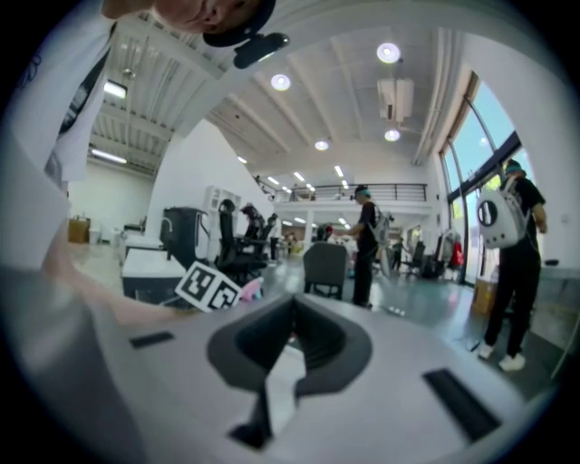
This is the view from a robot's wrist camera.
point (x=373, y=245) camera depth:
1.52 m
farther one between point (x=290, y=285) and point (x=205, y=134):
point (x=205, y=134)
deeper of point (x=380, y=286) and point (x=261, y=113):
point (x=261, y=113)
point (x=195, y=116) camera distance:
1.43 m
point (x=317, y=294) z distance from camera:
1.79 m
